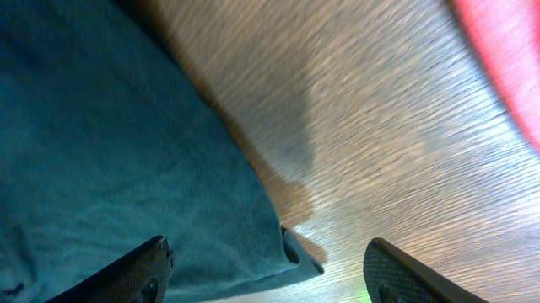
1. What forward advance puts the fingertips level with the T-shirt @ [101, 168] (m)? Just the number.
0.080
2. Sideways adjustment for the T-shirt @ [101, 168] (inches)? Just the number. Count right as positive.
-4.2
